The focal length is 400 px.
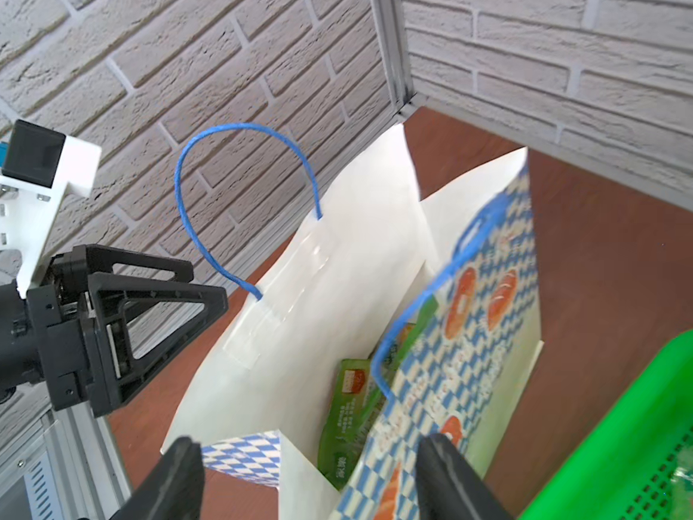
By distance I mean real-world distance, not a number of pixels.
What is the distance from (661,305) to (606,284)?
5.0cm

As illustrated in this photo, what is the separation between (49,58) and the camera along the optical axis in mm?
389

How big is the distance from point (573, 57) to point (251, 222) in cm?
51.4

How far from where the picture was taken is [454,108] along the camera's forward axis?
70.3 centimetres

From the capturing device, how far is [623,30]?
1.479 ft

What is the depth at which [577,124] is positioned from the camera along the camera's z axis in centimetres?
56.9

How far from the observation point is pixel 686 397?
384 millimetres

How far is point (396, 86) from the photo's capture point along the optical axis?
0.76 meters

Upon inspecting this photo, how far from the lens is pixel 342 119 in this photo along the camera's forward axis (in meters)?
0.73

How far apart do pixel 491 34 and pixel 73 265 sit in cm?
57.9

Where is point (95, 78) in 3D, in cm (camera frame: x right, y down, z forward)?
(-28.9, -19.5, 42.6)

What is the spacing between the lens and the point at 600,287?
494 mm

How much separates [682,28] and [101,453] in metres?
0.83

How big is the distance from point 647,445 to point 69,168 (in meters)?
0.50

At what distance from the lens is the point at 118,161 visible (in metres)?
0.49

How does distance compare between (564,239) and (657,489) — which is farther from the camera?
(564,239)

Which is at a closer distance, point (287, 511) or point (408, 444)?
point (287, 511)

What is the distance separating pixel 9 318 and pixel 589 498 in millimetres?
443

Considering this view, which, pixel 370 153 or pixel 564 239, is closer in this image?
pixel 370 153

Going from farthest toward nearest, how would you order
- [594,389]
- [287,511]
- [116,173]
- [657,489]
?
[116,173]
[594,389]
[657,489]
[287,511]

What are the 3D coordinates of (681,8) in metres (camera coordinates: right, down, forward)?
(0.321, -0.228, 0.403)

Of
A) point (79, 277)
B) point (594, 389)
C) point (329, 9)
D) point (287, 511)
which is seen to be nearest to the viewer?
point (287, 511)

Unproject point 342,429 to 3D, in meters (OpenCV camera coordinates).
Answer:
(-0.007, 0.154, 0.410)
